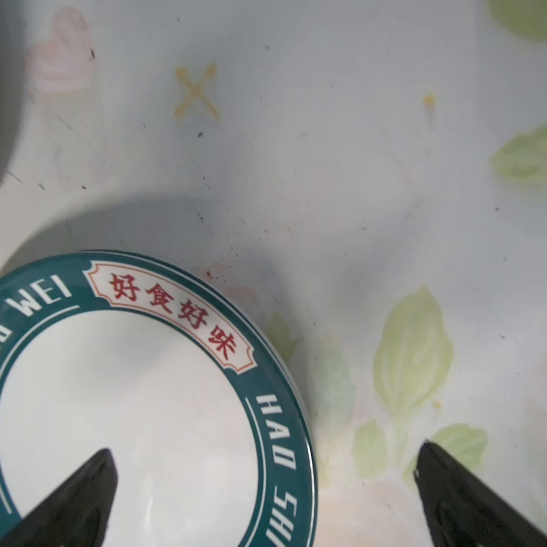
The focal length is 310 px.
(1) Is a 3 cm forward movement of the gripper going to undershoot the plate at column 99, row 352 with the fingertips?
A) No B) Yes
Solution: B
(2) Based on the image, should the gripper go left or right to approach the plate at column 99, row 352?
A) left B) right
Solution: A
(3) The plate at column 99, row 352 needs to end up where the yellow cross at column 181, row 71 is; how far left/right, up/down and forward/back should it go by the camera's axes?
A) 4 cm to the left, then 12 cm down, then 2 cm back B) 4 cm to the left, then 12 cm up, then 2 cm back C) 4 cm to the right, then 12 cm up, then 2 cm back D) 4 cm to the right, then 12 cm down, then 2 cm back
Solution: C
